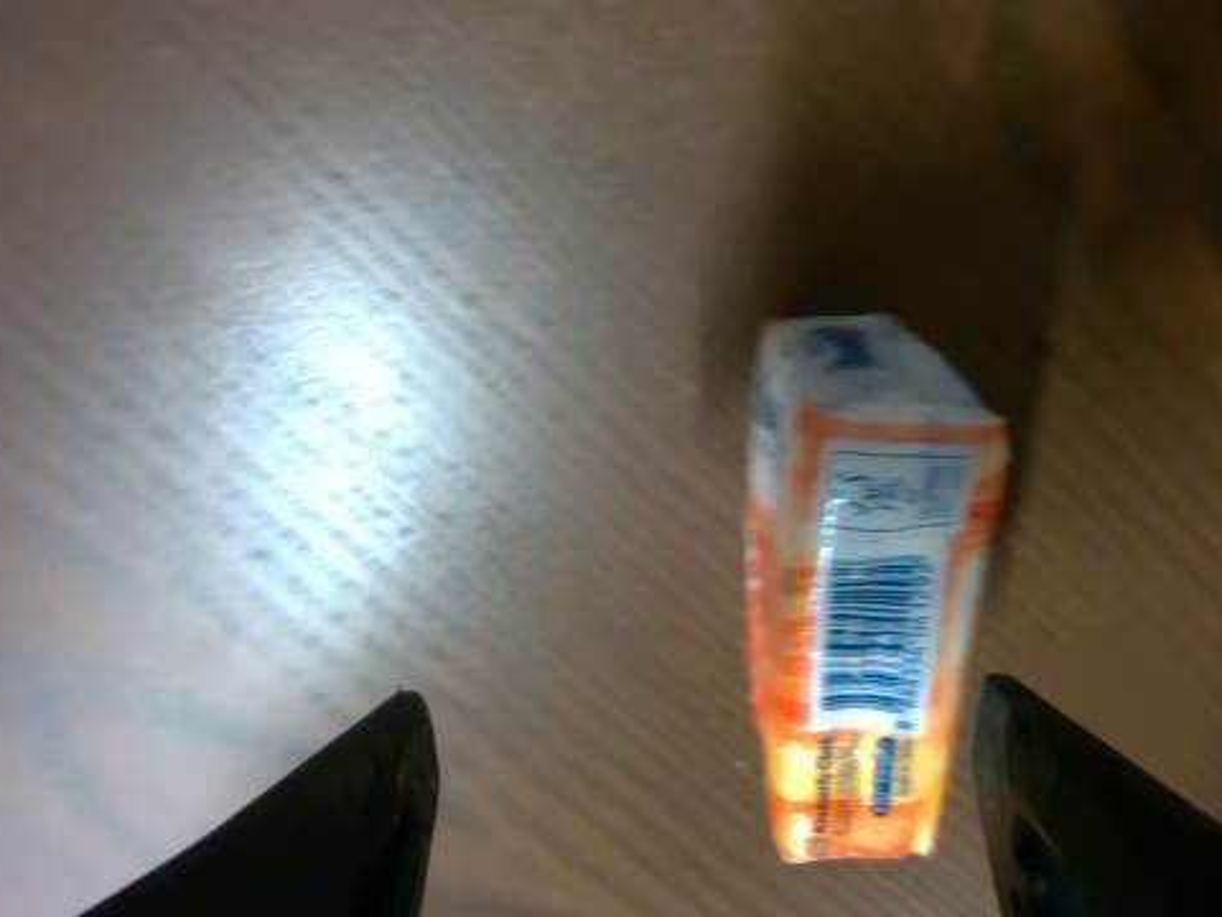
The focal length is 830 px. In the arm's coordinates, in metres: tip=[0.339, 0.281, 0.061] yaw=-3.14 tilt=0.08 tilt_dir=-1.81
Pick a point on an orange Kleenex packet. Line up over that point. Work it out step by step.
Orange Kleenex packet: at (879, 441)
Where the gripper would land: (682, 508)
Gap right in the picture ~ 0.023 m
Gap up in the picture ~ 0.033 m
Picture right, in the arm's axes = (cos(yaw), sin(yaw)) = (cos(-3.14), sin(-3.14)) = (-1.000, -0.002)
Picture up, in the arm's axes = (-sin(yaw), cos(yaw)) = (0.002, -1.000)
Move = gap right * picture right + gap up * picture up = 0.023 * (-1.000, -0.002) + 0.033 * (0.002, -1.000) = (-0.023, -0.033) m
Goal = tip + move = (0.339, 0.281) + (-0.023, -0.033) = (0.316, 0.248) m
Distance to move = sqrt((-0.023)**2 + (-0.033)**2) = 0.040 m
Lined up before the move (within 0.02 m)? 0.040 >= 0.02, so no
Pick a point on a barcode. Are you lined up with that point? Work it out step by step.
Barcode: at (879, 587)
Where the gripper would land: (682, 508)
Gap right in the picture ~ 0.025 m
Gap up in the picture ~ 0.013 m (measured parallel to the ground, though from here the point appears below the landing spot)
Picture right, in the arm's axes = (cos(yaw), sin(yaw)) = (cos(-3.14), sin(-3.14)) = (-1.000, -0.002)
Picture up, in the arm's axes = (-sin(yaw), cos(yaw)) = (0.002, -1.000)
Move = gap right * picture right + gap up * picture up = 0.025 * (-1.000, -0.002) + 0.013 * (0.002, -1.000) = (-0.025, -0.013) m
Goal = tip + move = (0.339, 0.281) + (-0.025, -0.013) = (0.314, 0.268) m
Distance to move = sqrt((-0.025)**2 + (-0.013)**2) = 0.028 m
Lined up (within 0.02 m)? 0.028 >= 0.02, so no
